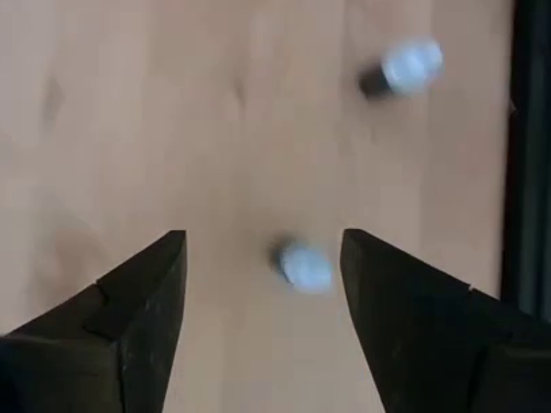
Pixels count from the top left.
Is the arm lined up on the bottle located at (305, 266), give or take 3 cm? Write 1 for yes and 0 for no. 0
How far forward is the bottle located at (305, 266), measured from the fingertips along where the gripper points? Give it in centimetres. 5.9 cm in the pointing direction.
